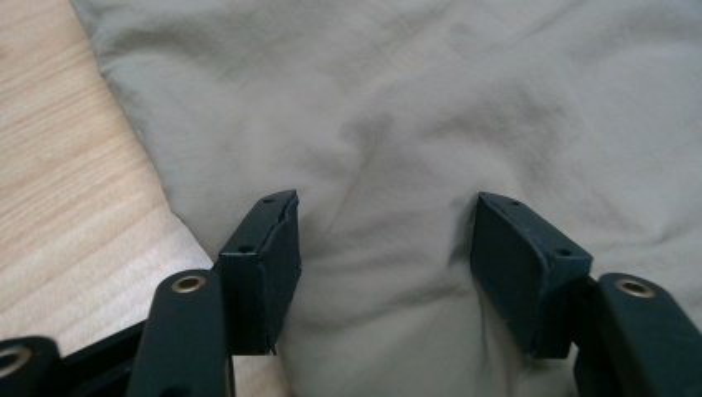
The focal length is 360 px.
How much further from the camera does pixel (244, 33) appear to be than pixel (265, 288)? In cm, please. Leave out the unit. 5.9
Is the cloth at (414, 149) more in the foreground than pixel (573, 260)? Yes or no? No
Give the range difference of pixel (38, 217) relative to pixel (375, 305). In cm, please. Leave out the unit. 2.5
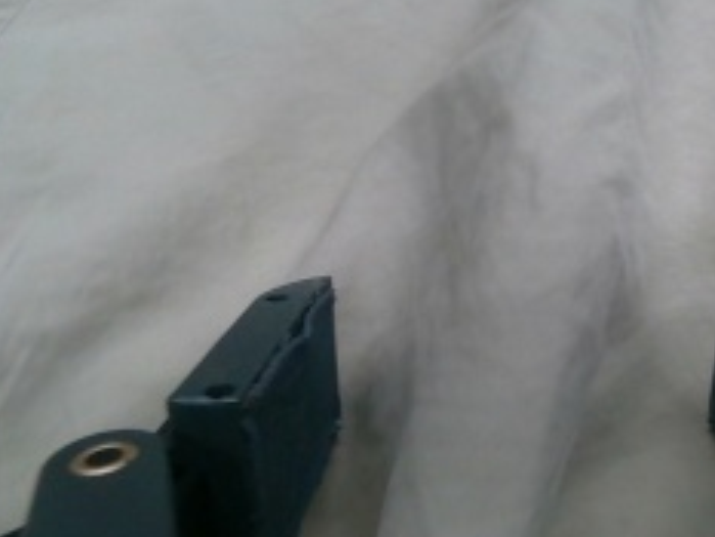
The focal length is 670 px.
How much further from the camera does the shorts at (504, 118) appear to be than pixel (621, 428)? In cm, please. Leave out the unit. 3.6
Is pixel (507, 332) more in the foreground than pixel (283, 256)? Yes or no? Yes
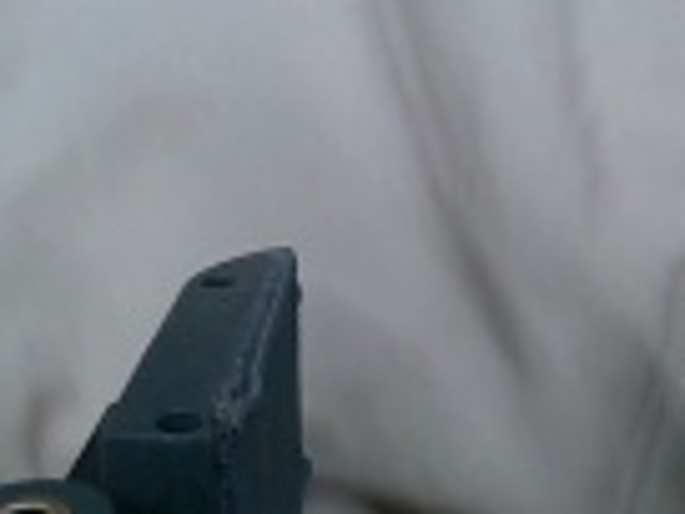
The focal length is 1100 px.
How much further from the camera does the cloth at (435, 83) appear to be than pixel (622, 496)? In cm, please. Leave out the unit. 3.2
Is pixel (551, 209) more in the foreground than pixel (224, 380)? Yes or no? No
